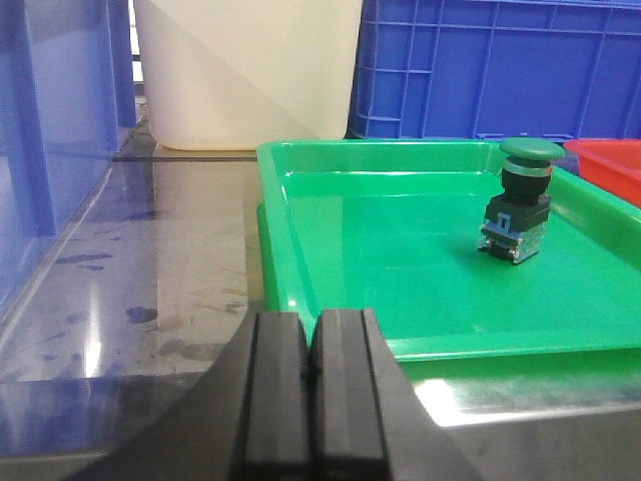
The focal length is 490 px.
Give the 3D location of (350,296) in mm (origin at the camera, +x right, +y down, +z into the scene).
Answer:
(24, 45, 286)

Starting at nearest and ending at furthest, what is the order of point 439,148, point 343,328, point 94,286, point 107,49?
point 343,328 < point 94,286 < point 107,49 < point 439,148

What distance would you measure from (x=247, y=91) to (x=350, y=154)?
0.423 feet

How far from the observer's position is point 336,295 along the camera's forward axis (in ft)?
0.941

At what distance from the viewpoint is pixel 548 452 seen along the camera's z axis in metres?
0.188

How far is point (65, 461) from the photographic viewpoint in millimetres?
166

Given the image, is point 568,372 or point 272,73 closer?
point 568,372

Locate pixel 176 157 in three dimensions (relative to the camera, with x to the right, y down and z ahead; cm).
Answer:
(-13.8, -6.4, 51.4)

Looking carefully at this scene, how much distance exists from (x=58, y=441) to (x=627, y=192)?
0.452m

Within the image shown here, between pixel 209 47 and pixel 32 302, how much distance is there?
1.026 feet

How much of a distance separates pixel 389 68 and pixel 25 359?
1.516 ft

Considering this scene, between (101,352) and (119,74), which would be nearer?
(101,352)

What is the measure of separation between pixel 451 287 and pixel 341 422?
237 mm

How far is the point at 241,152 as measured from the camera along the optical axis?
1.785ft

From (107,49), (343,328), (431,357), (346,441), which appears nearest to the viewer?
(346,441)

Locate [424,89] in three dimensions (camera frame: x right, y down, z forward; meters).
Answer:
(0.133, -0.150, 0.573)

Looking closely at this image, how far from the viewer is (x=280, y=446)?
0.072m

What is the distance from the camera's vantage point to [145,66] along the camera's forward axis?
0.506 meters

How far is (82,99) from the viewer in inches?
15.27

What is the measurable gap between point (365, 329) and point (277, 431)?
3.4 centimetres

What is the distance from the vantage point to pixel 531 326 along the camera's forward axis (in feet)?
0.874

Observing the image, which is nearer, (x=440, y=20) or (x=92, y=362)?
(x=92, y=362)

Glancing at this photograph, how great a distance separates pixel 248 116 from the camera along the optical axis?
52.8 cm
